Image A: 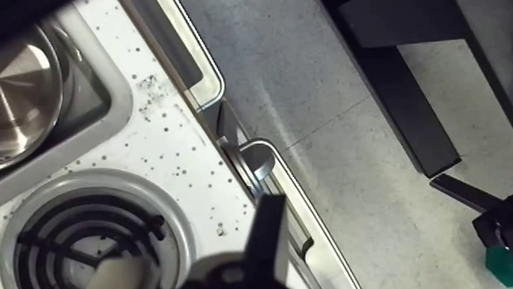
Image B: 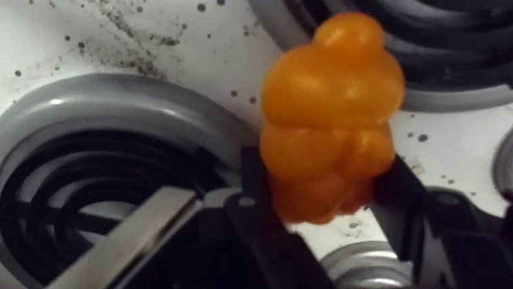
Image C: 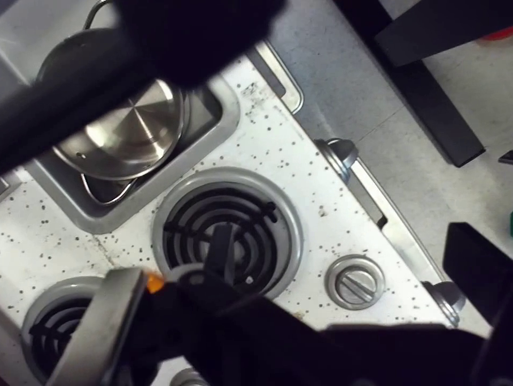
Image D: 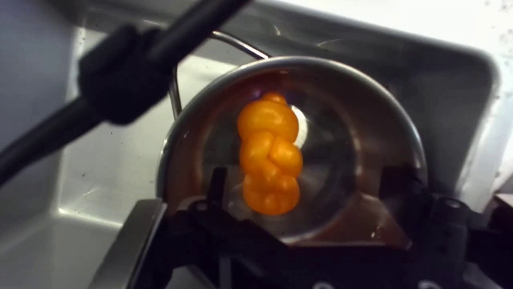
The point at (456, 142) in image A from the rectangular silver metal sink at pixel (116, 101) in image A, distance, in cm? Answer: Around 72.7 centimeters, point to point.
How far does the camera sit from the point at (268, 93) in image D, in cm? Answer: That's 16.8 centimeters.
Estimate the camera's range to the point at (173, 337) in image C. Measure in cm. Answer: Roughly 11.5 centimeters from the viewpoint.
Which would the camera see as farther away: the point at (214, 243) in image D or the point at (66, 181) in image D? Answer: Looks like the point at (66, 181) in image D.
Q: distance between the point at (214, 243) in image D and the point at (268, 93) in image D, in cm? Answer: It's about 9.5 centimeters.
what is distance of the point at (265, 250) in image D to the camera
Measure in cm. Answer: The point at (265, 250) in image D sits about 8.4 centimeters away.
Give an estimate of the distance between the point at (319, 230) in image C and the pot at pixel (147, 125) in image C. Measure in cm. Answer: Approximately 17.5 centimeters.
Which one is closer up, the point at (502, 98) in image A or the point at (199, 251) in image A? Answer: The point at (502, 98) in image A.
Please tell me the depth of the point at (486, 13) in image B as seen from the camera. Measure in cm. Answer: That's 14.1 centimeters.
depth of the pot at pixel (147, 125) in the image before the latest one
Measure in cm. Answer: Depth: 34.4 centimeters.
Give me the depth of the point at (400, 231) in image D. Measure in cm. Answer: 14.4 centimeters, roughly.
